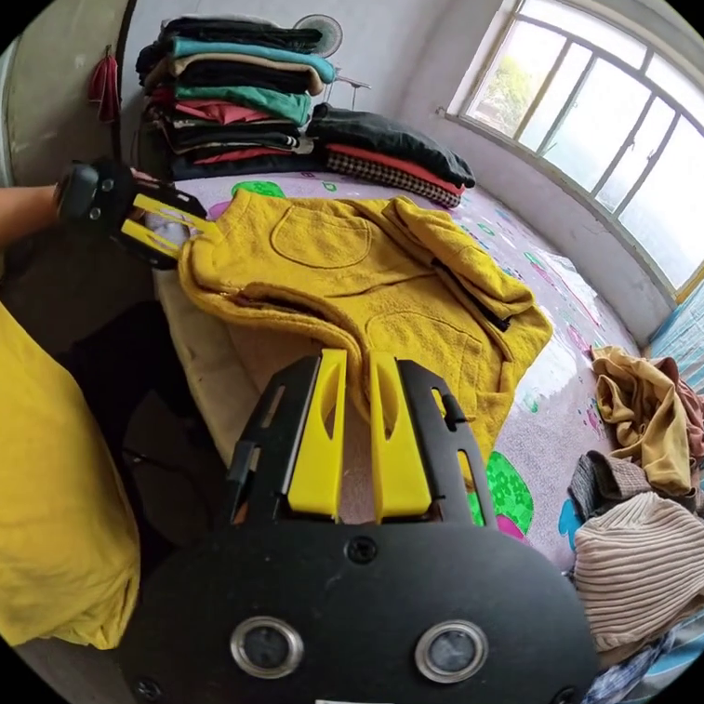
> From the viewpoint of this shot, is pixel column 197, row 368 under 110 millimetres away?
no
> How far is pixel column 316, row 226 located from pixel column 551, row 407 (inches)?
22.9 inches
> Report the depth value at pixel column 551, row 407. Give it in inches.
16.7 inches
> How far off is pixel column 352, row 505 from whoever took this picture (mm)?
227 millimetres
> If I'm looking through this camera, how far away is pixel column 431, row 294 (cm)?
44.9 centimetres
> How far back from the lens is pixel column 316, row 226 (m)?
0.459 metres
